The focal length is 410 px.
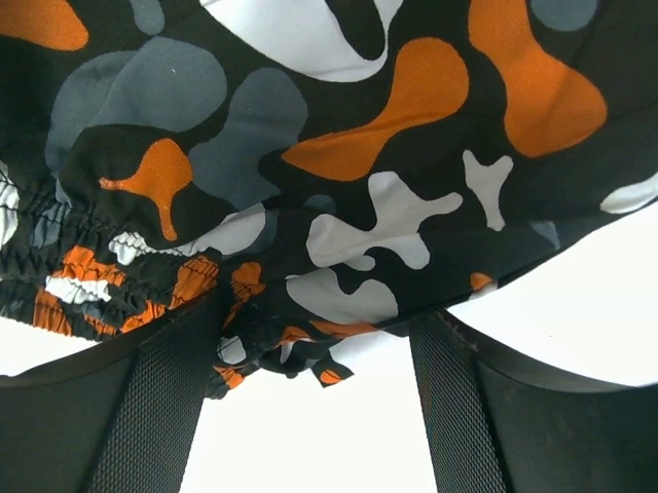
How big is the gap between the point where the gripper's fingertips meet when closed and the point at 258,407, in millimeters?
87

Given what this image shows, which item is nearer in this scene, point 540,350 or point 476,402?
point 476,402

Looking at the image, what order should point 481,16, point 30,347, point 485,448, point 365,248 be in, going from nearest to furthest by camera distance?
point 485,448, point 481,16, point 365,248, point 30,347

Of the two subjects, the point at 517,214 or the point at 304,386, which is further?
the point at 304,386

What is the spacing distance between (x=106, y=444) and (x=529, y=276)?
0.504 ft

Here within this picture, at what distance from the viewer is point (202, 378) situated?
12.5 centimetres

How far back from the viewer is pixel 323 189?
129 millimetres

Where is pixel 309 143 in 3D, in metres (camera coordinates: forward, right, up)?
(0.123, -0.008, 0.032)

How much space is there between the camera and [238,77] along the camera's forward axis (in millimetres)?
113

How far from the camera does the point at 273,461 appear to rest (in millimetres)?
225

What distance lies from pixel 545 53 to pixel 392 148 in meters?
0.050

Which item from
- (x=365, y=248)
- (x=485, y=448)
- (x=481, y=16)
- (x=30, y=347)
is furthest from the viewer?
(x=30, y=347)

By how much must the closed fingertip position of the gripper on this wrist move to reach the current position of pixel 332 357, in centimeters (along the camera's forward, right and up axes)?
(2.8, 0.5, -3.2)

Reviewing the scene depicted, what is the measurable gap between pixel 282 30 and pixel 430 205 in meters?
0.068

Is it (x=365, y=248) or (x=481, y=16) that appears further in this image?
(x=365, y=248)

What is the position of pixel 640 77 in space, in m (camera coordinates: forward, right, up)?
(0.112, 0.087, 0.049)

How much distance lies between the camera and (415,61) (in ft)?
0.367

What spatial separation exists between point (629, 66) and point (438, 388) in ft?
0.346

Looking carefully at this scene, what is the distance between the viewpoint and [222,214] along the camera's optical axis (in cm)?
13.1

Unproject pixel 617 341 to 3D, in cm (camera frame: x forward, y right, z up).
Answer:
(18.2, 13.0, -4.3)

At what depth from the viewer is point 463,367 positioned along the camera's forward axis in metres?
0.089

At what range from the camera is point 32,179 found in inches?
4.79

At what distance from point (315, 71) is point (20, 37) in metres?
0.084

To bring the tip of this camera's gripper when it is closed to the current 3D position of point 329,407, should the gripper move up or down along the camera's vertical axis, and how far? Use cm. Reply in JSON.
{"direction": "down", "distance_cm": 6.4}

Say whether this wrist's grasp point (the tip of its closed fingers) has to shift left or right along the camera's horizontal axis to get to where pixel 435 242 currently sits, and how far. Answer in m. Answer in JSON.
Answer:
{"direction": "right", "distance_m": 0.040}

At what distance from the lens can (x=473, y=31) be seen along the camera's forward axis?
0.108 meters

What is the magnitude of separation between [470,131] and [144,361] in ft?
0.356
